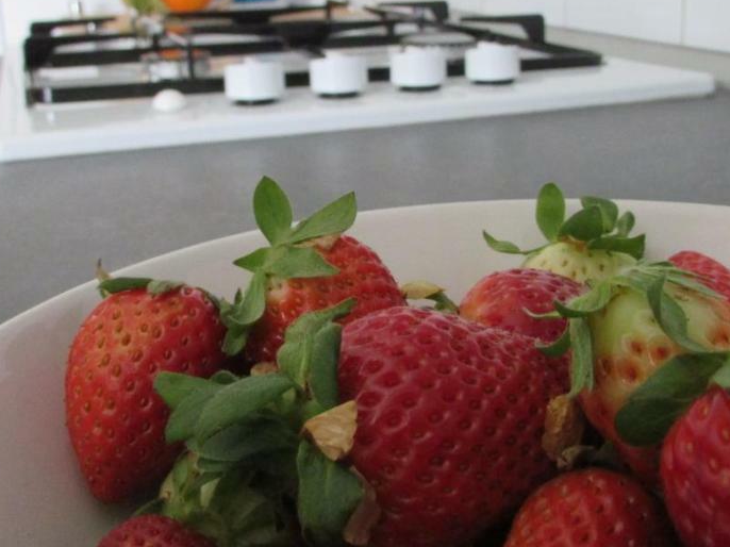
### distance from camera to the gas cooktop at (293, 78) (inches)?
40.3 inches or so.

